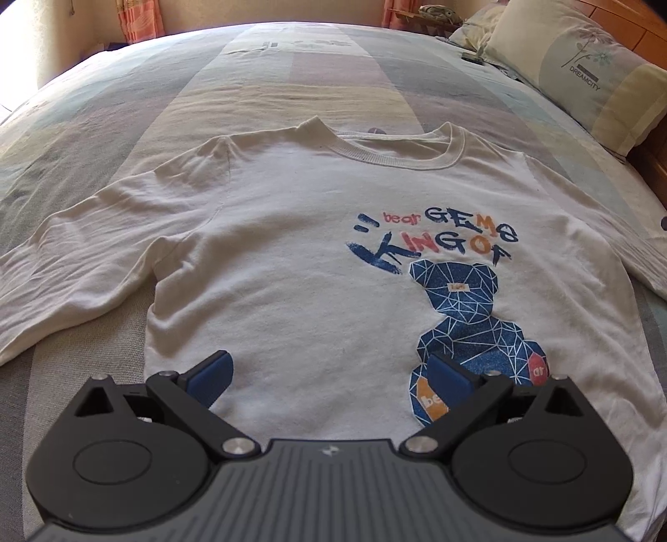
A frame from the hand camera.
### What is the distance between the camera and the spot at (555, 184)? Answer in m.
0.306

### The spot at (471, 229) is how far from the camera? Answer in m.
0.235

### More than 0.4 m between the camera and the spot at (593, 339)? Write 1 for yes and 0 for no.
0

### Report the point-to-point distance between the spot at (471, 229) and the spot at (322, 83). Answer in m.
0.340

